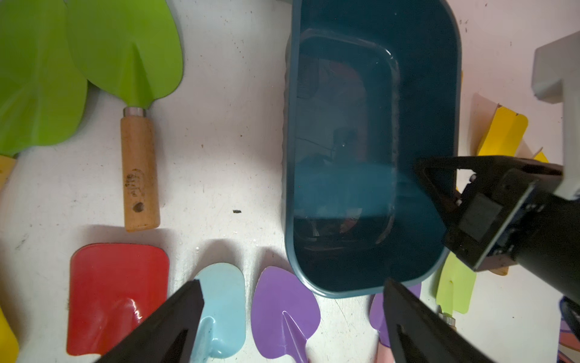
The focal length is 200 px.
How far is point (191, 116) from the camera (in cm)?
18.1
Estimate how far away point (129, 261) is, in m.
0.16
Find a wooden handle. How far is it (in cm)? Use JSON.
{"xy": [137, 142], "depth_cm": 15.0}
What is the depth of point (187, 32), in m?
0.18
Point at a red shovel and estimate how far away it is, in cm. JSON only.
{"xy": [119, 274], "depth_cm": 15.9}
